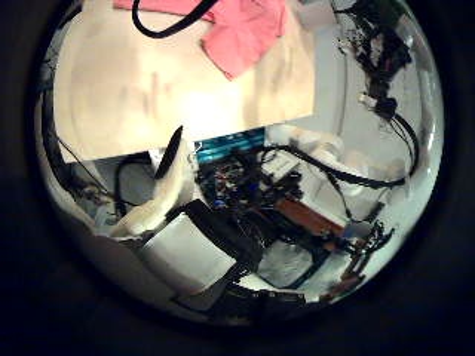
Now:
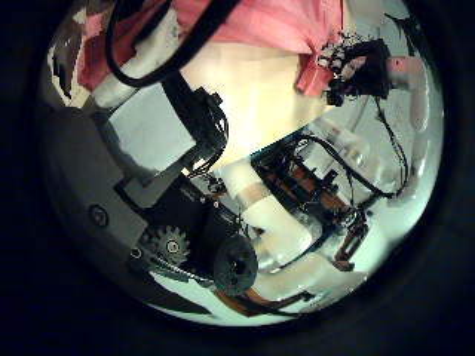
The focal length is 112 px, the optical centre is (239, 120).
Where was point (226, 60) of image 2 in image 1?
[159, 49]
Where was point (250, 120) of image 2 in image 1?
[178, 99]
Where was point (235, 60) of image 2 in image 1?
[165, 49]
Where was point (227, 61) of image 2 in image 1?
[160, 50]
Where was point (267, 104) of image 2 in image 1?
[195, 87]
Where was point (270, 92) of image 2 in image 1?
[197, 77]
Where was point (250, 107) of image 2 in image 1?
[176, 86]
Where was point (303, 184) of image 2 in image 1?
[291, 215]
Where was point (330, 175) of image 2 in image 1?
[291, 176]
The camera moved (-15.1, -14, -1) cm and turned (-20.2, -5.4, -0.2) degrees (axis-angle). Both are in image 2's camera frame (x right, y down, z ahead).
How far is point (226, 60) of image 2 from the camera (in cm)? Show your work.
Match in image 1: (159, 49)
Lens distortion: too large to triangulate
Depth by eye ≈ 15.5 cm
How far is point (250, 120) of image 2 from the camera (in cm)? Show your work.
Match in image 1: (178, 99)
Lens distortion: too large to triangulate
Depth by eye ≈ 24.3 cm
